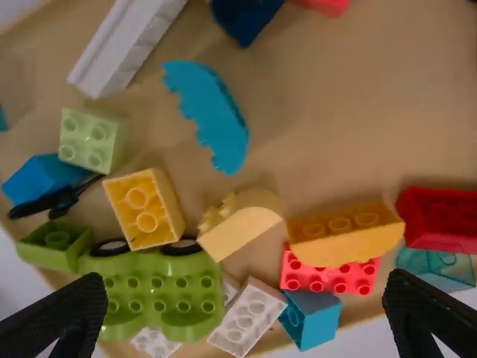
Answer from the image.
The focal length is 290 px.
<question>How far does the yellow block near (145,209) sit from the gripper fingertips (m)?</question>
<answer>about 0.104 m</answer>
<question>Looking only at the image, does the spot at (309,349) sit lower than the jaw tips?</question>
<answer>yes</answer>
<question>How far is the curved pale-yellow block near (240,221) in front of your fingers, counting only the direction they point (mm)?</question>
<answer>about 67 mm</answer>
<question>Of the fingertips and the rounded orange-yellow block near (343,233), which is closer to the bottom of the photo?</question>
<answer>the fingertips</answer>
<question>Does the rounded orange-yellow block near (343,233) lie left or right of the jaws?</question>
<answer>right</answer>
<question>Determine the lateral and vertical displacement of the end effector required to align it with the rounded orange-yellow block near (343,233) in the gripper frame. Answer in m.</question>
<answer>0.056 m right, 0.026 m down</answer>
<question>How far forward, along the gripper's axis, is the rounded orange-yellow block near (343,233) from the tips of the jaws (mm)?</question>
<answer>about 65 mm</answer>
